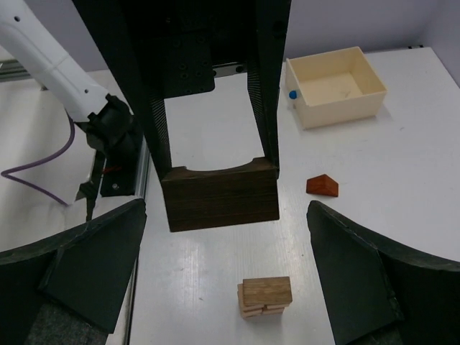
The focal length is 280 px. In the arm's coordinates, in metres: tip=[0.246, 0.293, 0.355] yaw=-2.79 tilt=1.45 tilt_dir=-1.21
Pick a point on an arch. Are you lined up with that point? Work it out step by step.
Arch: pixel (219, 200)
Where the gripper would land if lowered vertically: (225, 205)
Error right in the picture ≈ -0.003 m
Error up in the picture ≈ 0.002 m
Picture right, in the arm's axes = (cos(yaw), sin(yaw)) = (cos(-2.79), sin(-2.79)) = (-0.939, -0.344)
Picture up, in the arm's axes = (-sin(yaw), cos(yaw)) = (0.344, -0.939)
Move = error right × picture right + error up × picture up = -0.003 × (-0.939, -0.344) + 0.002 × (0.344, -0.939) = (0.004, -0.001) m
Goal = tip + move = (0.246, 0.293) + (0.004, -0.001) = (0.250, 0.292) m
Length of the move = √(0.004² + (-0.001)²) = 0.004 m
Lined up (within 0.02 m)? 0.004 < 0.02, so yes
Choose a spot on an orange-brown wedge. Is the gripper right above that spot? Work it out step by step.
Orange-brown wedge: pixel (323, 186)
Where the gripper would land if lowered vertically: (225, 205)
Error right in the picture ≈ 0.133 m
Error up in the picture ≈ 0.186 m
Picture right, in the arm's axes = (cos(yaw), sin(yaw)) = (cos(-2.79), sin(-2.79)) = (-0.939, -0.344)
Picture up, in the arm's axes = (-sin(yaw), cos(yaw)) = (0.344, -0.939)
Move = error right × picture right + error up × picture up = 0.133 × (-0.939, -0.344) + 0.186 × (0.344, -0.939) = (-0.061, -0.220) m
Goal = tip + move = (0.246, 0.293) + (-0.061, -0.220) = (0.185, 0.073) m
Length of the move = √((-0.061)² + (-0.220)²) = 0.228 m
Lined up (within 0.02 m)? 0.228 ≥ 0.02, so no
